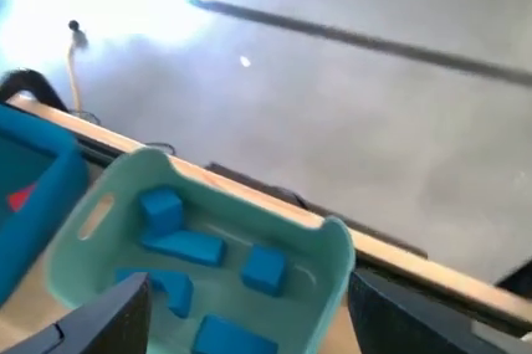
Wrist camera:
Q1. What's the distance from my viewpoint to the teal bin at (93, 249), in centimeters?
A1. 34.7 centimeters

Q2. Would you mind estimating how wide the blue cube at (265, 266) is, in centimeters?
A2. 3.3 centimeters

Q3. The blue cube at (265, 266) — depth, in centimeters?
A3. 32.7 centimeters

